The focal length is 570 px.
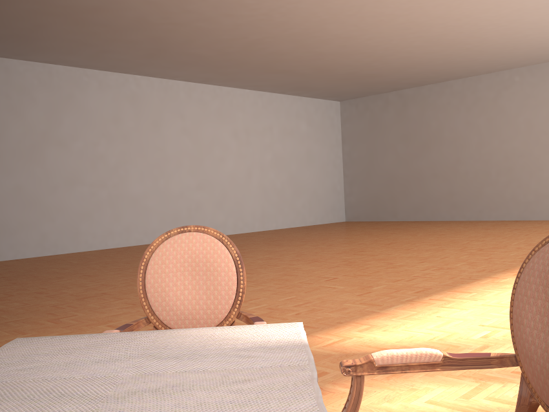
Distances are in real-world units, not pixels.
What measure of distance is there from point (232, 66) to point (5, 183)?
549 cm

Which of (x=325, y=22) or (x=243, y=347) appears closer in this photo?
(x=243, y=347)

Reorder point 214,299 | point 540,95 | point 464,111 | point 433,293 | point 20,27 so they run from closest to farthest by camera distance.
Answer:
point 214,299 < point 433,293 < point 20,27 < point 540,95 < point 464,111

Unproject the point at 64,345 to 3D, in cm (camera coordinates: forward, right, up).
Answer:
(143, -53, -35)

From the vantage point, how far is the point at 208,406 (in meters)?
0.95

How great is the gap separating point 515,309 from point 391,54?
483 inches

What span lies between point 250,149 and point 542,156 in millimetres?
7736

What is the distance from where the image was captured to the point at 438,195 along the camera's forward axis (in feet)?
55.1

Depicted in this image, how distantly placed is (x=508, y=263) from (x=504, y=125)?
921 cm

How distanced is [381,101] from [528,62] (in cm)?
472

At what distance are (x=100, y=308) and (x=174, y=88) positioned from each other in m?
9.62

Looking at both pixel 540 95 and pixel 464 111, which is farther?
pixel 464 111

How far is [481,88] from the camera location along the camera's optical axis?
15.8 m

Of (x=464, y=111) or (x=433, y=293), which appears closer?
(x=433, y=293)

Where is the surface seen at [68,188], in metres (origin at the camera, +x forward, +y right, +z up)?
(12.34, -4.43, 0.37)

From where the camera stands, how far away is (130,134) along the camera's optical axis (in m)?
13.5

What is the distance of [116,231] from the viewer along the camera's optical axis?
43.1ft

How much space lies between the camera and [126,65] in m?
12.6

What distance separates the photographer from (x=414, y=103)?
56.5ft

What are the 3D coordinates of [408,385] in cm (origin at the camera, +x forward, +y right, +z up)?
(296, 70, -93)

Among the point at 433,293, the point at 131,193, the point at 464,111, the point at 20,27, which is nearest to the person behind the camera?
the point at 433,293

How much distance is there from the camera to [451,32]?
11.3 meters

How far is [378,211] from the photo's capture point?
18.3 metres
